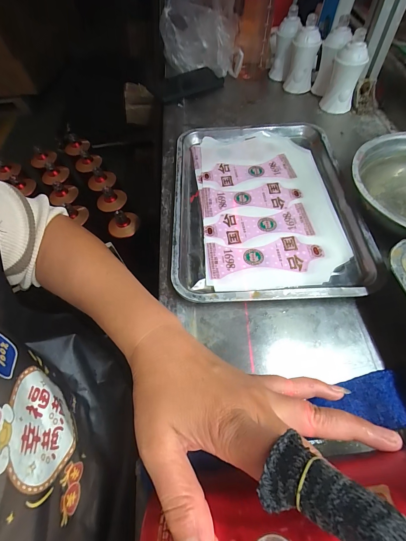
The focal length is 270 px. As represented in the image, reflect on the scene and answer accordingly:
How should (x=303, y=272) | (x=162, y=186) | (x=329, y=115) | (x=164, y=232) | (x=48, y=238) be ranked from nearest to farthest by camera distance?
(x=48, y=238), (x=303, y=272), (x=164, y=232), (x=162, y=186), (x=329, y=115)

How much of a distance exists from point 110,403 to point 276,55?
74.9 centimetres

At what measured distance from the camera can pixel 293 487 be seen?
112 millimetres

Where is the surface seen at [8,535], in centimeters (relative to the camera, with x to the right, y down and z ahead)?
(-11.8, 16.0, 16.2)

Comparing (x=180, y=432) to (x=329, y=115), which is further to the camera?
(x=329, y=115)

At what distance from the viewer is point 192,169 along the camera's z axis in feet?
1.50

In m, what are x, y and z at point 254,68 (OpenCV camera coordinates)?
(0.122, -0.482, 0.638)

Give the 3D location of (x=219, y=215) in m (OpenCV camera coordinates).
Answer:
(0.025, -0.081, 0.400)

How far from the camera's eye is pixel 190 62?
659 millimetres

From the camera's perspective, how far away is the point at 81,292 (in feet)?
0.81

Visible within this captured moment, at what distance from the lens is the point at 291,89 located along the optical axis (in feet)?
1.89

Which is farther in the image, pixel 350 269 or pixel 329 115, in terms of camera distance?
pixel 329 115

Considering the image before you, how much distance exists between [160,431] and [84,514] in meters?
0.16

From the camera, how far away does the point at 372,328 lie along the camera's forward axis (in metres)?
0.31

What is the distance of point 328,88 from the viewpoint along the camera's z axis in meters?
0.53

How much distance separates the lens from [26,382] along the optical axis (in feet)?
0.68

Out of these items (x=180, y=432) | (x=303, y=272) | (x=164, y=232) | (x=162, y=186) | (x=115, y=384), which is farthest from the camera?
(x=162, y=186)

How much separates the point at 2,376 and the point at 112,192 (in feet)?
2.01

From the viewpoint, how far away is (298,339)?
303mm

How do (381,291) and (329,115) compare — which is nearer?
(381,291)

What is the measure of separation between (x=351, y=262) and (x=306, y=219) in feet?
0.29

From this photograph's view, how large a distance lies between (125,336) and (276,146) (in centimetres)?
43.1

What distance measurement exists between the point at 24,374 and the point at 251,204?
34.7 centimetres
